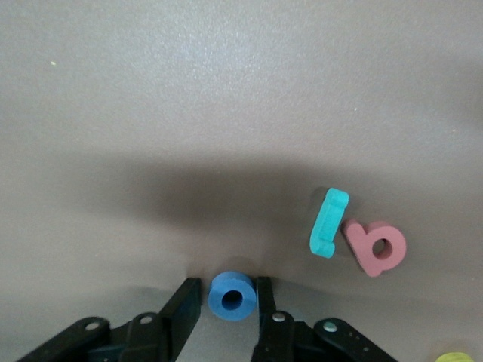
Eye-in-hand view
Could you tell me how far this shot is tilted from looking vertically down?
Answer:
about 12°
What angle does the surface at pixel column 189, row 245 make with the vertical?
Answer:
about 90°
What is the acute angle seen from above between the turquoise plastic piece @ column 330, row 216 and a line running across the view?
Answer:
about 74°
